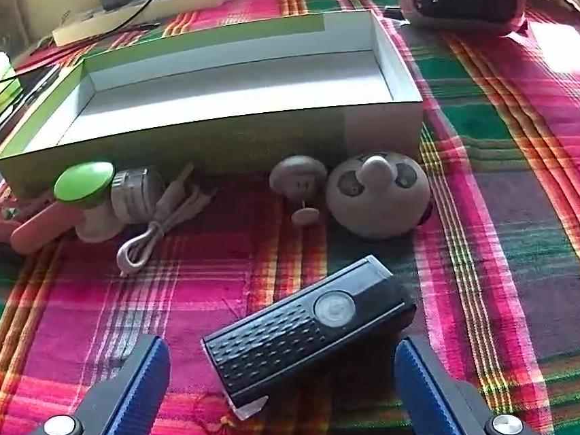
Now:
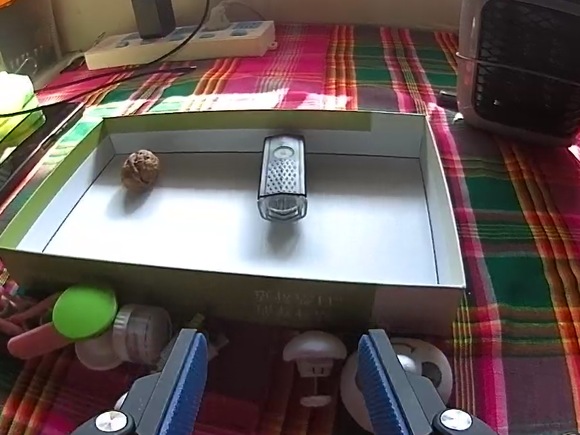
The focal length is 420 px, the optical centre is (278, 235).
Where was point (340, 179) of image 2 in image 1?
[302, 69]
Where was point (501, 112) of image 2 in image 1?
[440, 8]
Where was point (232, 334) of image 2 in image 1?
[219, 185]
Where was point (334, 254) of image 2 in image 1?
hidden
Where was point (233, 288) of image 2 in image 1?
[217, 135]
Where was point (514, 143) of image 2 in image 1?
[457, 35]
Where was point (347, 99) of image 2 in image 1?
hidden
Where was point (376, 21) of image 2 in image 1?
out of view
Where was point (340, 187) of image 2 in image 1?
[303, 77]
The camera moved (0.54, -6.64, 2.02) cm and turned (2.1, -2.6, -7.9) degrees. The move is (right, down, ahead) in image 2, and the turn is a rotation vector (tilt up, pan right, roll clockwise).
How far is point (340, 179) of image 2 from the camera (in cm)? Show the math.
Match in image 1: (302, 69)
Lens distortion: too large to triangulate
Estimated depth ≈ 26.6 cm
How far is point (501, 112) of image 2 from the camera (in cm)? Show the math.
Match in image 1: (440, 8)
Lens distortion: too large to triangulate
Estimated depth ≈ 27.8 cm
